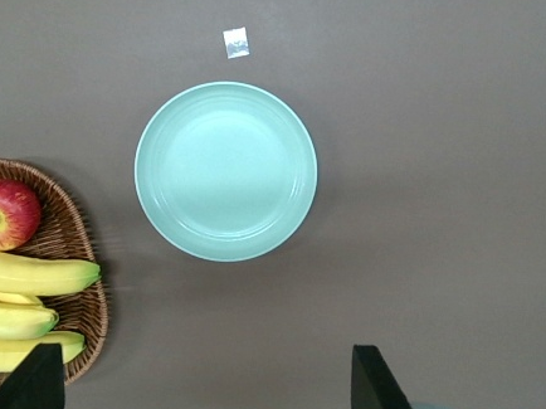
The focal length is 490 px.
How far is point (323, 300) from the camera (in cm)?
57.5
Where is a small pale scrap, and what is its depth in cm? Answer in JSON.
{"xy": [237, 43], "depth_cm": 53.3}
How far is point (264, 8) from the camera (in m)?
0.526
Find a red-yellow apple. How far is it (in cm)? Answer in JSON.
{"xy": [3, 214], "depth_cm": 49.7}
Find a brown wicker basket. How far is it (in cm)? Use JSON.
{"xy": [74, 228], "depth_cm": 54.5}
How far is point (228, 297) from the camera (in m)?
0.577
